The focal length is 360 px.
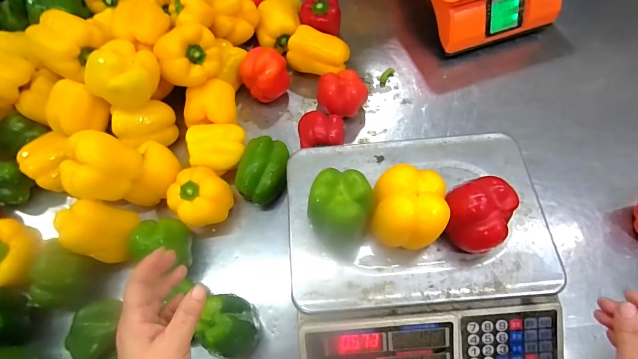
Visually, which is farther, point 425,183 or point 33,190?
point 33,190

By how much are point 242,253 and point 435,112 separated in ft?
1.351

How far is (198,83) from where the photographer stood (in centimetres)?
57.3

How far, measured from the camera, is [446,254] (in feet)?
1.454

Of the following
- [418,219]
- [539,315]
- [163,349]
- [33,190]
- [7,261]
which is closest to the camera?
[163,349]

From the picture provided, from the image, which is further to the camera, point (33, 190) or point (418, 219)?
point (33, 190)

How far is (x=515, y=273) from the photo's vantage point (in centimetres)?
43.0

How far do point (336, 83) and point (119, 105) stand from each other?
332 millimetres

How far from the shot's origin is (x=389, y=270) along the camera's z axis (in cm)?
43.6

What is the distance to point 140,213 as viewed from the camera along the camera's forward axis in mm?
580

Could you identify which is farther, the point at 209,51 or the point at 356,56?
the point at 356,56

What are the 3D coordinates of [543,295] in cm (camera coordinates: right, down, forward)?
(26.6, 13.7, 42.6)

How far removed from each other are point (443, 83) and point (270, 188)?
377 mm

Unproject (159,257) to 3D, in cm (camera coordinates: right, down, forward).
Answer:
(-16.2, 7.9, 36.3)

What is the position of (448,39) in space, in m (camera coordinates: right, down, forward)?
(0.233, -0.252, 0.648)

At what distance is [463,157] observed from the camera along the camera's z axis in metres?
0.492

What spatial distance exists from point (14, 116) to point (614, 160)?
982mm

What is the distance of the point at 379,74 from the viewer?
26.84 inches

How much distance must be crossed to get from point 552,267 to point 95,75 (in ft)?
2.137

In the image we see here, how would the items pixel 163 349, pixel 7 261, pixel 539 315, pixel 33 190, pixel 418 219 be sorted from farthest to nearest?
pixel 33 190, pixel 7 261, pixel 539 315, pixel 418 219, pixel 163 349

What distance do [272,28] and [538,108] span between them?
491 mm

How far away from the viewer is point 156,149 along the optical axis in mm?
556

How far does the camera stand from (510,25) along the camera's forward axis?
66.3cm
